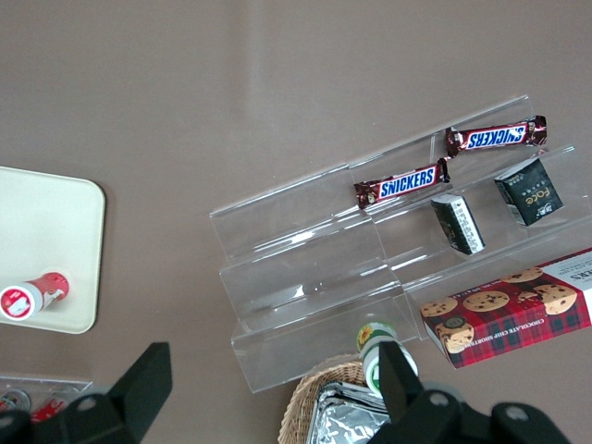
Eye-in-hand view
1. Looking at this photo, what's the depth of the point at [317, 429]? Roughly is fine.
approx. 53 cm
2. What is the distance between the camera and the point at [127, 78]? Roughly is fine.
approx. 55 cm
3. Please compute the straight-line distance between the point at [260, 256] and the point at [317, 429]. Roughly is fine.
approx. 26 cm
